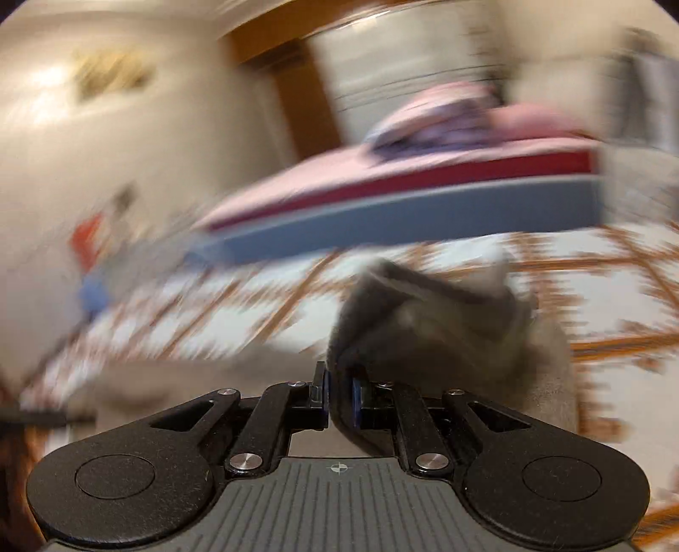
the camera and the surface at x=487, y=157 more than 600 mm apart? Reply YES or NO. YES
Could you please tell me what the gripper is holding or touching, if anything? The gripper is holding a crumpled piece of greyish-brown cloth.
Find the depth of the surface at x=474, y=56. Estimated at 2582 mm.
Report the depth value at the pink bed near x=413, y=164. Around 1072 mm.
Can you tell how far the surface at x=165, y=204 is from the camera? Approximately 2578 mm.
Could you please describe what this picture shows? A black two-fingered gripper holds a greyish-brown cloth above a white and brown patterned surface, with a pink-covered bed in the blurry room behind.
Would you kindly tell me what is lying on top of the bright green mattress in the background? The mattress is pink and dark red, not green; pillows or bedding lie on it.
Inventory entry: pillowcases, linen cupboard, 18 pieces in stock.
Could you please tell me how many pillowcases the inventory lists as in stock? The inventory lists 18 pieces in stock.
